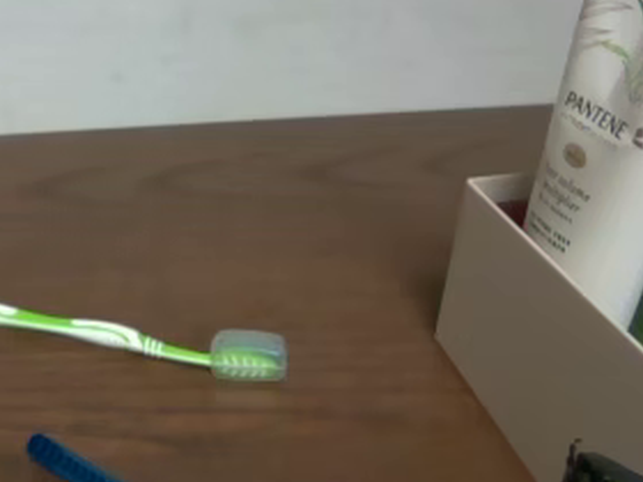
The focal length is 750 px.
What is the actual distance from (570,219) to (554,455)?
93 mm

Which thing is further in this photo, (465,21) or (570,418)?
(465,21)

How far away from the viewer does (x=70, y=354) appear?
359 millimetres

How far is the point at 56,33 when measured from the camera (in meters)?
0.540

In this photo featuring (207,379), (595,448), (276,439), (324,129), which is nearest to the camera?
(595,448)

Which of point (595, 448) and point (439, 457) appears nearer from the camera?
point (595, 448)

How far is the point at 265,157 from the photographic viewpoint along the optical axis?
569mm

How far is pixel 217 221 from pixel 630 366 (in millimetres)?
280

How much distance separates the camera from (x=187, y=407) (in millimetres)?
338

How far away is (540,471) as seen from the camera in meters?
0.322

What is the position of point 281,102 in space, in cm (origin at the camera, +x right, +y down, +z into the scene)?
(-3.6, -11.6, 62.7)

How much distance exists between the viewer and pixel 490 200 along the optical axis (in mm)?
358

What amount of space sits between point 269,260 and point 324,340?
0.077 meters

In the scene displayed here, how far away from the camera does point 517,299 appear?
1.060ft

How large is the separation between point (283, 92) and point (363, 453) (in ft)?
1.207

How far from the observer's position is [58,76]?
0.559 metres

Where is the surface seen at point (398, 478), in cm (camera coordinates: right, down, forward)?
(3.0, 9.8, 31.9)

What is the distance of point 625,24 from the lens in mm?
280

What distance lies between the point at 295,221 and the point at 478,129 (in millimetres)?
226

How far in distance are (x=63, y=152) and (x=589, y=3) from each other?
39.2cm

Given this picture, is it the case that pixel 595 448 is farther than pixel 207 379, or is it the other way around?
pixel 207 379

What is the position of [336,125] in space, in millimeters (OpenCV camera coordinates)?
(9, -96, 630)

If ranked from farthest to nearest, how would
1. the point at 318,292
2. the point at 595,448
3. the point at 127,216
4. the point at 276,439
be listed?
1. the point at 127,216
2. the point at 318,292
3. the point at 276,439
4. the point at 595,448
